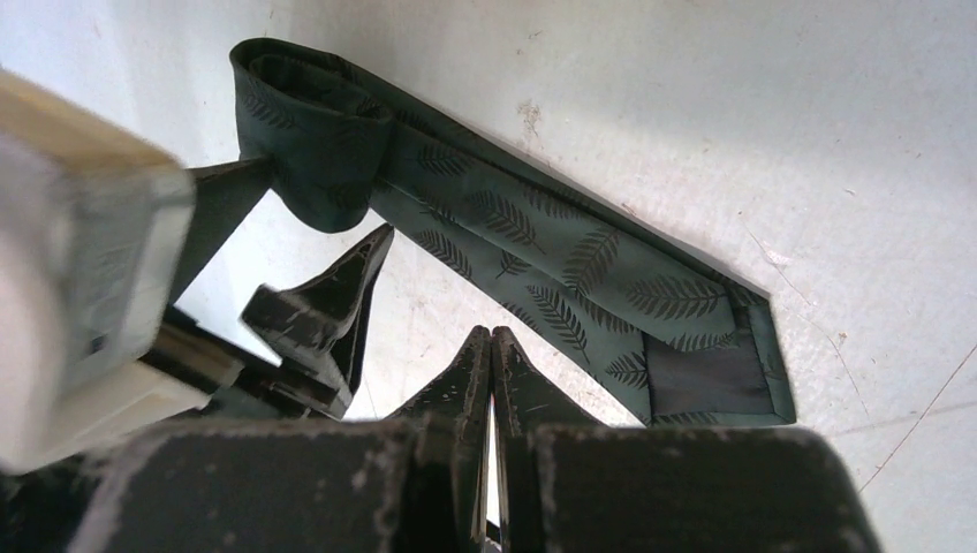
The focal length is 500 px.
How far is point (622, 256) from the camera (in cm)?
19.8
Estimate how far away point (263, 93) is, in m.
0.203
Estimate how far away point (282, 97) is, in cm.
19.9
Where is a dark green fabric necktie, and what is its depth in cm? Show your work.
Pixel: (652, 322)
Opposite edges: (235, 84), (794, 413)
Span in pixels = sqrt((794 - 235)^2 + (413 - 84)^2) = 649 px
Physical span ≈ 26.9 cm
Depth = focal length * physical span / span in pixels = 500 * 26.9 / 649 = 20.7 cm
